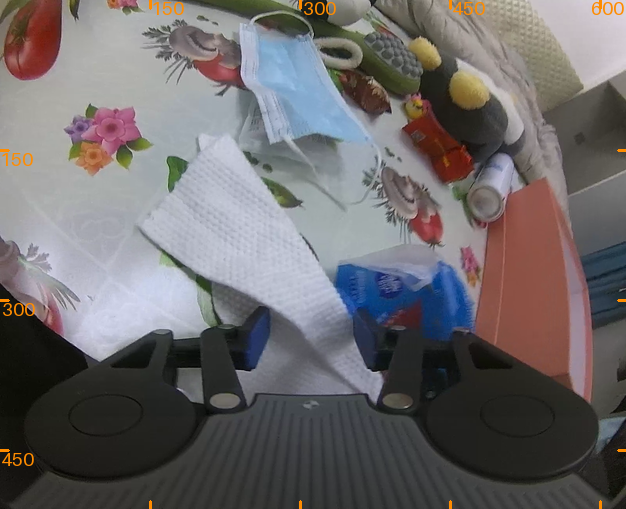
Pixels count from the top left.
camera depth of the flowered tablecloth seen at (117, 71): 15.8cm.
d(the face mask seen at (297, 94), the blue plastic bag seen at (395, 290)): 18.1cm.
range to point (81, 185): 13.0cm.
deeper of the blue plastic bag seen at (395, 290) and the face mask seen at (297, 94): The face mask.
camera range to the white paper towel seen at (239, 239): 16.7cm.
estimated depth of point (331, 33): 28.9cm.
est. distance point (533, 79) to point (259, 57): 204.7cm.
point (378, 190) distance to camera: 27.4cm.
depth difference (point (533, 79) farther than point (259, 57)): 103.2cm.
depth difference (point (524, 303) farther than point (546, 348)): 6.2cm.
